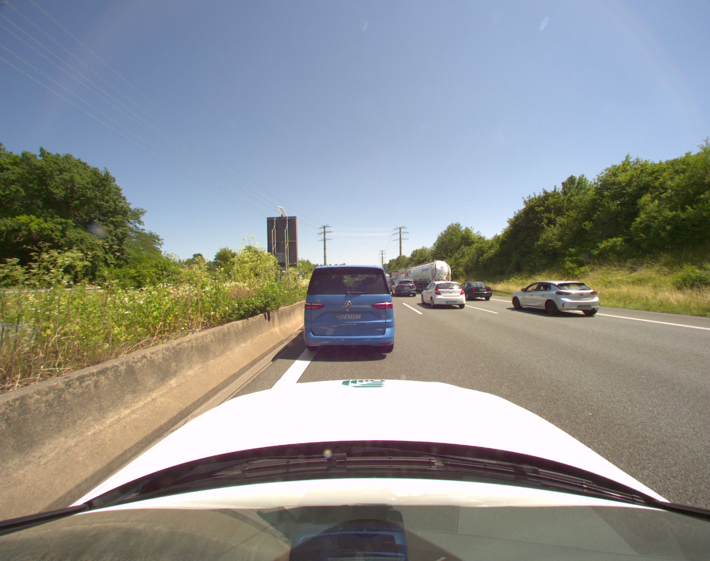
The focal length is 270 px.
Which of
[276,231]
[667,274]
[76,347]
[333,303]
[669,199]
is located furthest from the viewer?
[669,199]

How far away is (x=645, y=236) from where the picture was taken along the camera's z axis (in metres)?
20.4

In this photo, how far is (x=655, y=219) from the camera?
66.9 ft

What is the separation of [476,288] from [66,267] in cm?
2037

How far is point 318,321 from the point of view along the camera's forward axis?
5147mm

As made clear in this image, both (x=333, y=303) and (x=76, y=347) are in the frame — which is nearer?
(x=76, y=347)

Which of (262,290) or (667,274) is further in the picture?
(667,274)

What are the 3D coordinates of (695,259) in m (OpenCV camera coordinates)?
(20.80, -1.17, 16.47)

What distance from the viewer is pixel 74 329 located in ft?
8.67

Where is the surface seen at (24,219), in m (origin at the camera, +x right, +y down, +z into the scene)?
(-39.84, -7.02, 31.56)

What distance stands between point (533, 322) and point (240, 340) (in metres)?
9.22

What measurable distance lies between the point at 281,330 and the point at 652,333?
987 cm

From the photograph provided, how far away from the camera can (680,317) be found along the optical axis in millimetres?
9898

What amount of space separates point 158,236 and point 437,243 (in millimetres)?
68696

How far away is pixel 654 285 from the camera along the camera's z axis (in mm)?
16288

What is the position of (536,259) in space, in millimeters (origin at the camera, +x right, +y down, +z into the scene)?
(20573, -2276, 31034)

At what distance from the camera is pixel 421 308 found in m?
14.5

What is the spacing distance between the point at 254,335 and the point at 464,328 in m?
6.22

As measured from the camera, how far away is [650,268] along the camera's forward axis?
60.1 feet

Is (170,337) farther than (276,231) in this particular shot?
No

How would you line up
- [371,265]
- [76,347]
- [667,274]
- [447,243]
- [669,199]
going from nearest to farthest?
[76,347] → [371,265] → [667,274] → [669,199] → [447,243]

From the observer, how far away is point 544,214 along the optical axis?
31751 mm

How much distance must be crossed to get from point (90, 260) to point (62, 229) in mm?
46754
